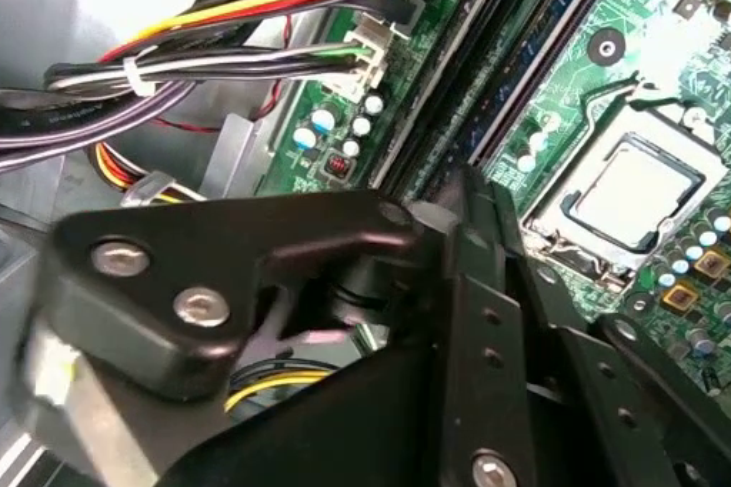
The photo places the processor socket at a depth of 19.7 centimetres.
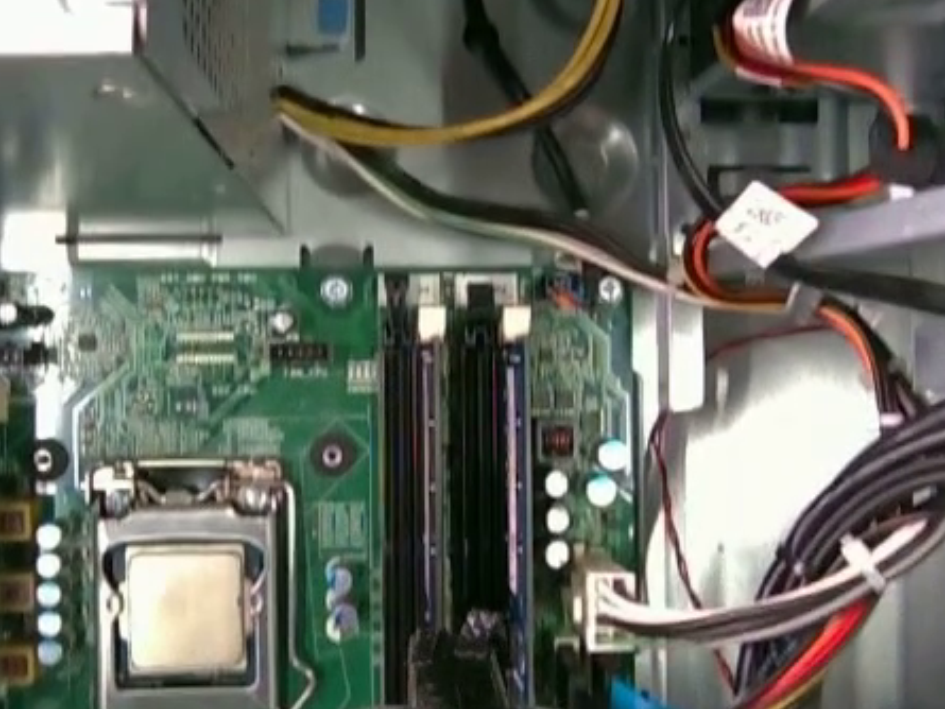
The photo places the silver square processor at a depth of 21.4 centimetres.
